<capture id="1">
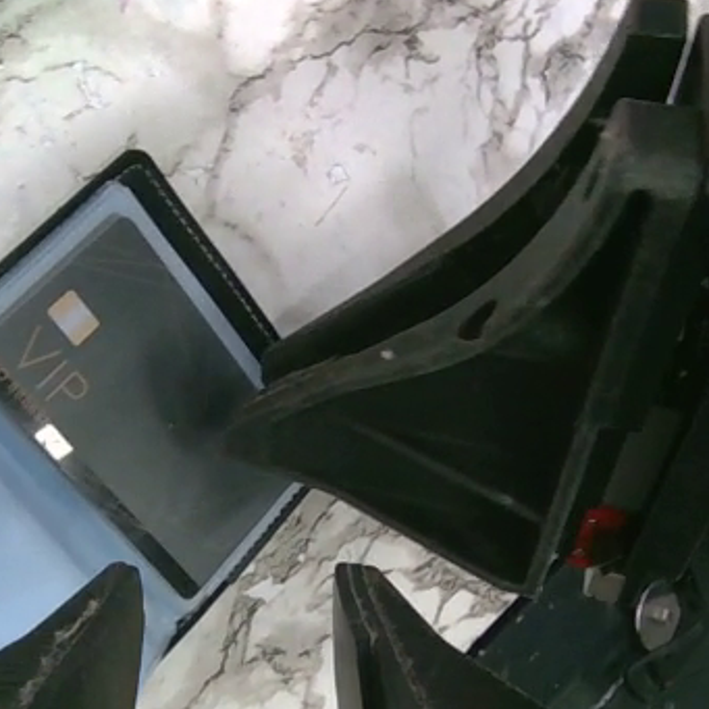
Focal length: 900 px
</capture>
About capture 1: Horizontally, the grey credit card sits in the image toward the left.
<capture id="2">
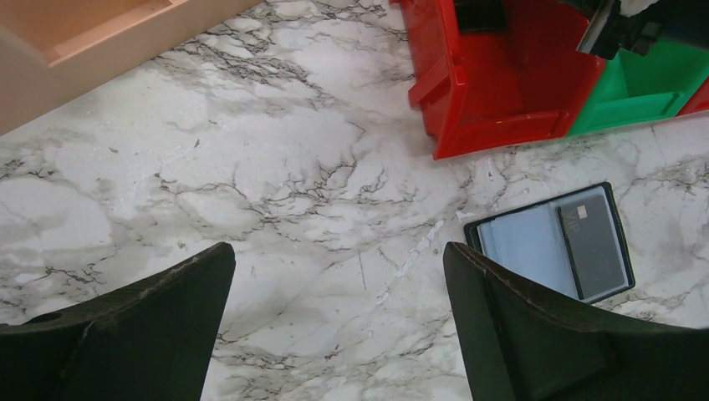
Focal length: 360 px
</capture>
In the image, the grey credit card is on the right.
